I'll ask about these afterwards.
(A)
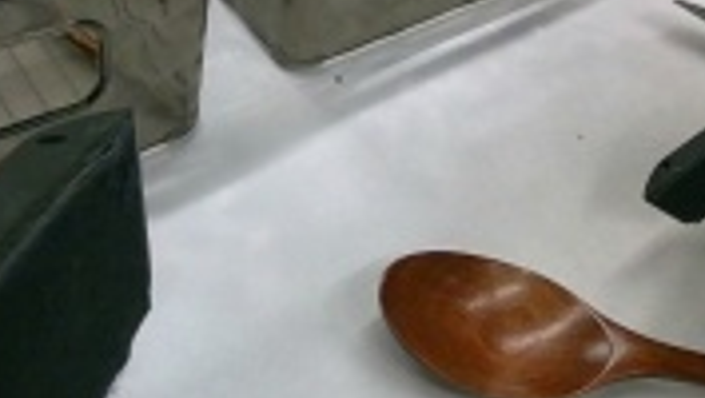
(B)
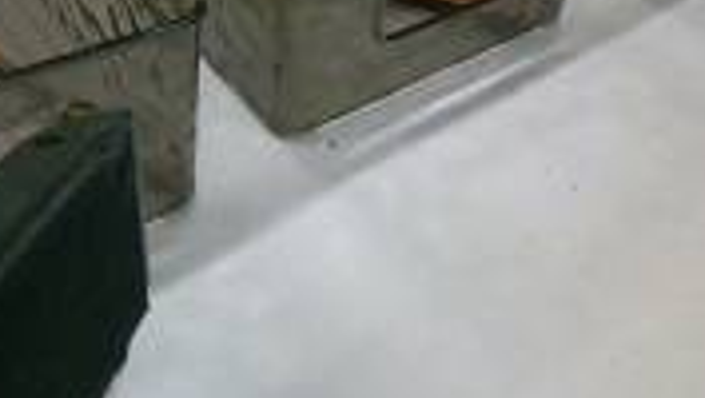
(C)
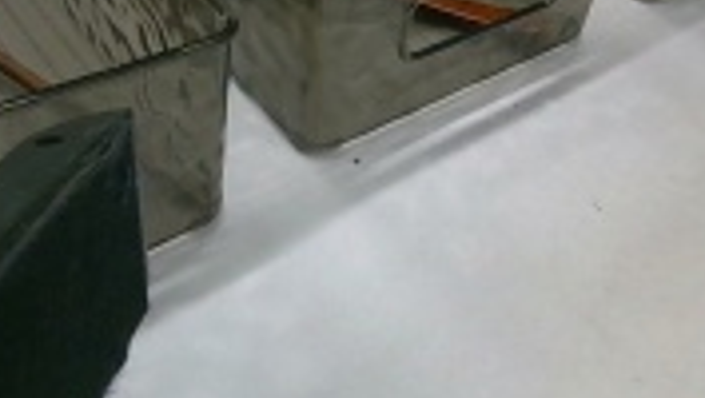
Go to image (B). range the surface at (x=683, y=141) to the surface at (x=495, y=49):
8.2 centimetres
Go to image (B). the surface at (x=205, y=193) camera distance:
28.4 centimetres
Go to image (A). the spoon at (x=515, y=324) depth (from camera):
23.0 centimetres
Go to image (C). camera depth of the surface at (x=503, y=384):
25.4 centimetres
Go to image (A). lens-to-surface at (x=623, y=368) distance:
23.5 centimetres
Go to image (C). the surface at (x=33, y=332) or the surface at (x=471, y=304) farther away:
The surface at (x=471, y=304)
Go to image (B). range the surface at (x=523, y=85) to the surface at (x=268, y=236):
12.6 centimetres
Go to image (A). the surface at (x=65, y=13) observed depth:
20.2 centimetres
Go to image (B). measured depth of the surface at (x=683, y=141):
32.8 centimetres
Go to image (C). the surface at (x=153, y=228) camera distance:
26.3 centimetres
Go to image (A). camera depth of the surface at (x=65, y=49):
28.0 centimetres
